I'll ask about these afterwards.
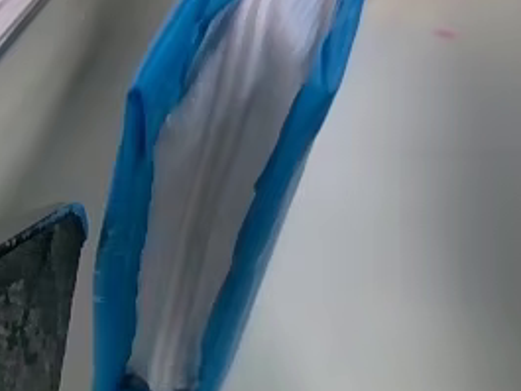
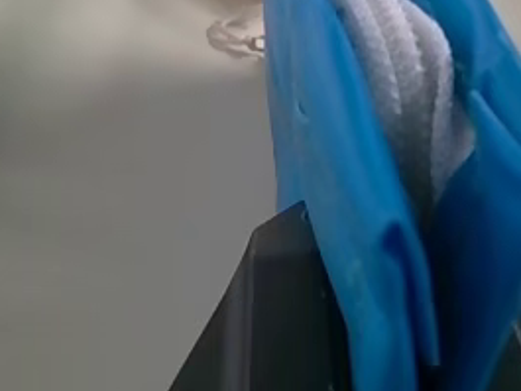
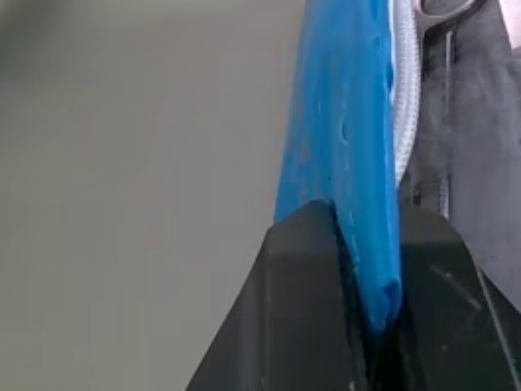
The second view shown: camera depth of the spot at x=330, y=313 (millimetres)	68
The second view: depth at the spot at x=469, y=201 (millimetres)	67
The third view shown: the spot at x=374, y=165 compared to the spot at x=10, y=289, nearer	spot at x=374, y=165
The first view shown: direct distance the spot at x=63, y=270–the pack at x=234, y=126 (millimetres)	37
